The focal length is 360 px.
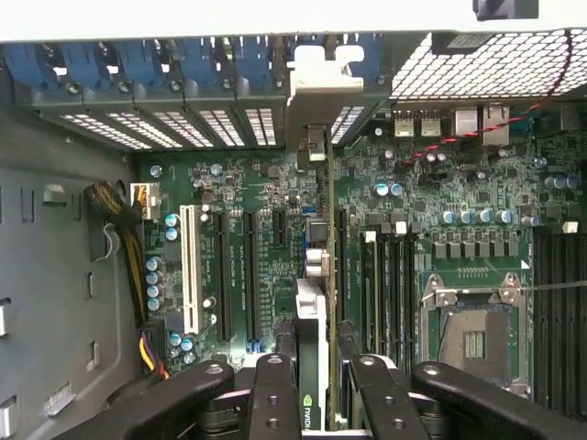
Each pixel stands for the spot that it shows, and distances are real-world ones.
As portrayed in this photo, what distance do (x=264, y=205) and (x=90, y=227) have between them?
0.353 ft

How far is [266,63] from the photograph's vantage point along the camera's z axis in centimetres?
13.1

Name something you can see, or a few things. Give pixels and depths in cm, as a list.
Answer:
- gpu (314, 321): 13.4 cm
- green motherboard (440, 183): 25.3 cm

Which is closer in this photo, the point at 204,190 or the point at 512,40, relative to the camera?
the point at 512,40

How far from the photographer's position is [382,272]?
0.25 meters

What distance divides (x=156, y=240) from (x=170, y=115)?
0.11 m

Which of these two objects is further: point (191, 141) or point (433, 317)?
point (433, 317)

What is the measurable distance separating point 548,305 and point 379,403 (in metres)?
0.24

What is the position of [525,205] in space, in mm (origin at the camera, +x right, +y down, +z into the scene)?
(165, -13, 254)

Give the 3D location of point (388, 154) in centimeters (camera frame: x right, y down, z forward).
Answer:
(6.4, -4.7, 24.0)

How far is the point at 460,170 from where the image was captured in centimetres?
25.2

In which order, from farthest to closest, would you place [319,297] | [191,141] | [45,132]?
[191,141]
[45,132]
[319,297]

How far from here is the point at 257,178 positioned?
25.1 cm

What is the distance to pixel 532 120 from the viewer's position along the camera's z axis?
9.75 inches

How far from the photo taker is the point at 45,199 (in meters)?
0.16

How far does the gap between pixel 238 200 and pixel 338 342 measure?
14.4cm

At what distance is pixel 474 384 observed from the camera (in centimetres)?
9.2

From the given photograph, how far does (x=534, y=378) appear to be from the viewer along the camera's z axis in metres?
0.26
